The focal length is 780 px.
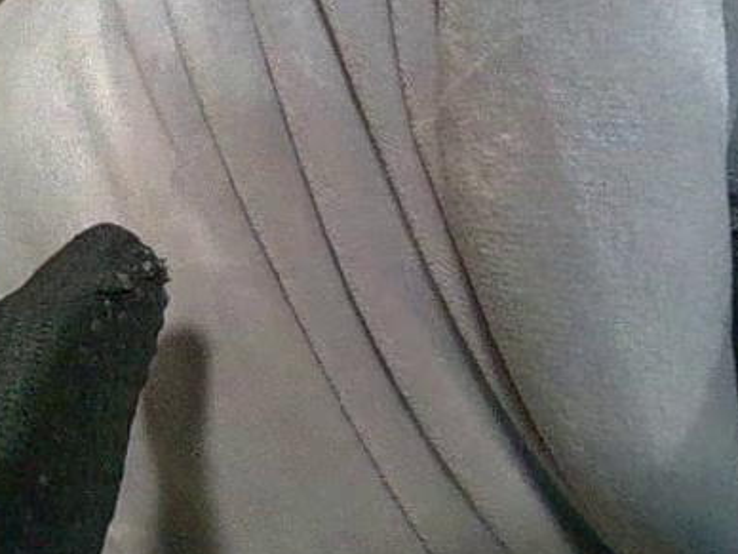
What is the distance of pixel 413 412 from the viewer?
0.345 feet

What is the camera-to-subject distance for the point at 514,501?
3.74 inches

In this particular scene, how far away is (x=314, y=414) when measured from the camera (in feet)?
0.380

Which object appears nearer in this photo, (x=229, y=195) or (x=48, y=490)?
(x=48, y=490)

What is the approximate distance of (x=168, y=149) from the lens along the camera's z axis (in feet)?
0.426

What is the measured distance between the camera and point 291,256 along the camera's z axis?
0.115m

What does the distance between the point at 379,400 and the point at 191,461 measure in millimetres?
38

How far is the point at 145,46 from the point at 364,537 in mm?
89

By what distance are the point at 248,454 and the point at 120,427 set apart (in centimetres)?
3.3

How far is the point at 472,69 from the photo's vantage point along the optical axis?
3.17 inches

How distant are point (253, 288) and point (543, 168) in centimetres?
5.7

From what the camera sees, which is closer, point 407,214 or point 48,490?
point 48,490

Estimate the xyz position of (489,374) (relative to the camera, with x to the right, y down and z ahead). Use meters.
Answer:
(0.014, 0.011, 0.092)

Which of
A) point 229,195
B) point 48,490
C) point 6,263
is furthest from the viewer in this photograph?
point 6,263

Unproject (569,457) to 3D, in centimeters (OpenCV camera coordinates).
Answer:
(2.1, 1.9, 8.2)

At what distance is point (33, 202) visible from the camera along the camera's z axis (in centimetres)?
14.7

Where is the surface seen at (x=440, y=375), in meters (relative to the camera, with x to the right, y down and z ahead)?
(0.009, 0.012, 0.099)

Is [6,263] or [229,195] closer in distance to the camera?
[229,195]

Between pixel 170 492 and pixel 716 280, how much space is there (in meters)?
0.092

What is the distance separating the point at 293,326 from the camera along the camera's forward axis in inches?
4.59

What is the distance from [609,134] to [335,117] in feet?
0.134

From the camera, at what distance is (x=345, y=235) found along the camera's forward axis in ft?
0.350

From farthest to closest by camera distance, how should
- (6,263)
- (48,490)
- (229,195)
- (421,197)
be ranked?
1. (6,263)
2. (229,195)
3. (421,197)
4. (48,490)
